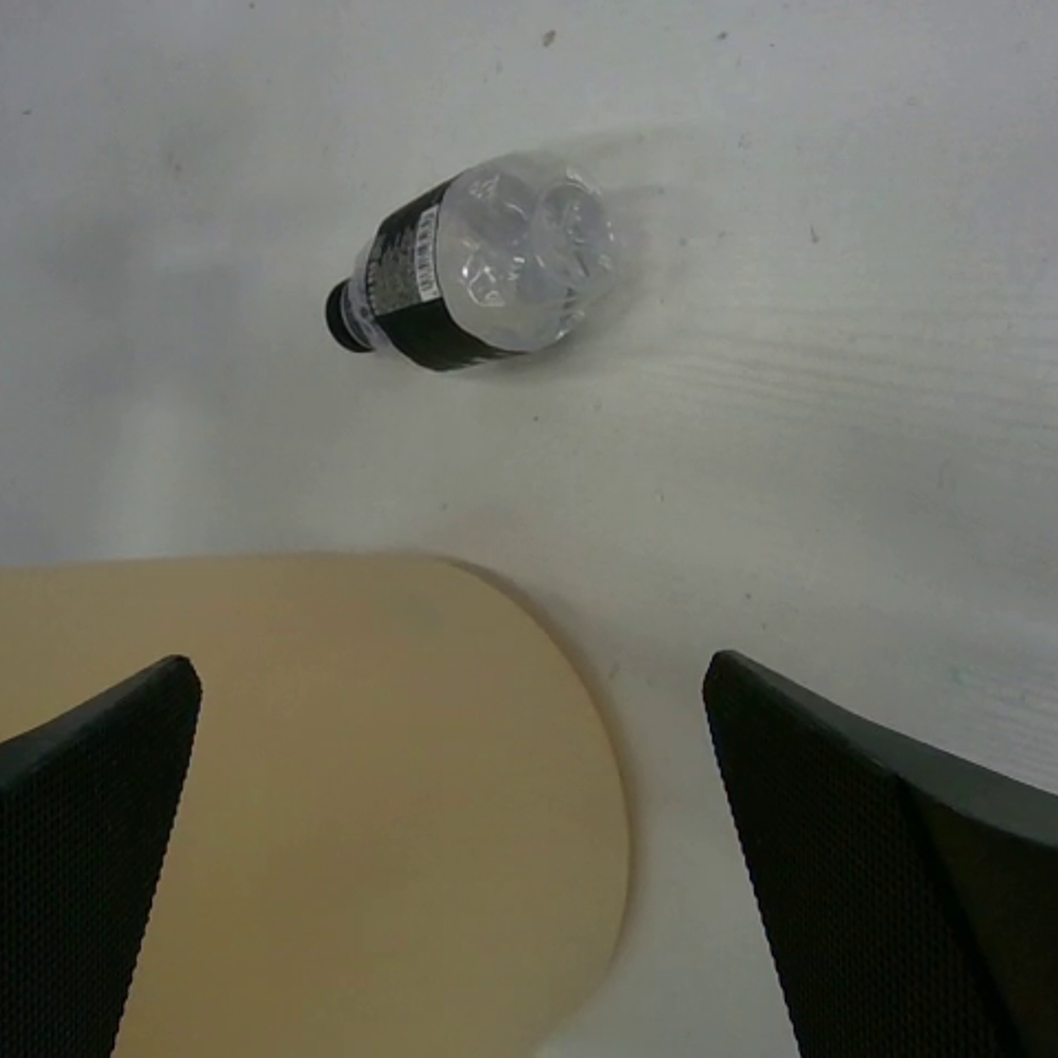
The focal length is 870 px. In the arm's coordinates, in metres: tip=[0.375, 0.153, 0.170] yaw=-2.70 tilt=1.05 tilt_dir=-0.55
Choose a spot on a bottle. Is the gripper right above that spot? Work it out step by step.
Bottle: at (494, 263)
Going straight down, the gripper lands at: (813, 576)
Error right in the picture ≈ -0.075 m
Error up in the picture ≈ 0.095 m
Picture right, in the arm's axes = (cos(yaw), sin(yaw)) = (cos(-2.70), sin(-2.70)) = (-0.904, -0.427)
Picture up, in the arm's axes = (-sin(yaw), cos(yaw)) = (0.427, -0.904)
Move = error right × picture right + error up × picture up = -0.075 × (-0.904, -0.427) + 0.095 × (0.427, -0.904) = (0.108, -0.054) m
Target = tip + move = (0.375, 0.153) + (0.108, -0.054) = (0.483, 0.099) m
Length of the move = √(0.108² + (-0.054)²) = 0.121 m
Lined up (within 0.02 m)? 0.121 ≥ 0.02, so no
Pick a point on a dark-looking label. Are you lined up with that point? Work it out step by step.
Dark-looking label: at (402, 270)
Going straight down, the gripper lands at: (813, 576)
Error right in the picture ≈ -0.115 m
Error up in the picture ≈ 0.100 m
Picture right, in the arm's axes = (cos(yaw), sin(yaw)) = (cos(-2.70), sin(-2.70)) = (-0.904, -0.427)
Picture up, in the arm's axes = (-sin(yaw), cos(yaw)) = (0.427, -0.904)
Move = error right × picture right + error up × picture up = -0.115 × (-0.904, -0.427) + 0.100 × (0.427, -0.904) = (0.147, -0.041) m
Target = tip + move = (0.375, 0.153) + (0.147, -0.041) = (0.522, 0.112) m
Length of the move = √(0.147² + (-0.041)²) = 0.153 m
Lined up (within 0.02 m)? 0.153 ≥ 0.02, so no
